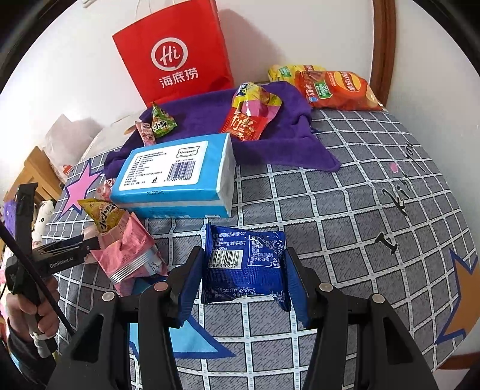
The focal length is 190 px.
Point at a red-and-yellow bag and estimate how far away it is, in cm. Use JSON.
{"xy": [250, 114], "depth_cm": 27.3}
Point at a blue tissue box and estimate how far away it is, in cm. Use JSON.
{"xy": [177, 177], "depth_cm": 18.3}
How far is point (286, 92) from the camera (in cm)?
30.8
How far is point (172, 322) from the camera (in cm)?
6.0
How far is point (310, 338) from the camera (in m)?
0.128
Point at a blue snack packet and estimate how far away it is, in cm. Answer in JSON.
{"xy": [244, 261], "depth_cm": 10.1}
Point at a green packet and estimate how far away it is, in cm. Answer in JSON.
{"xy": [162, 121], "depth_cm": 31.4}
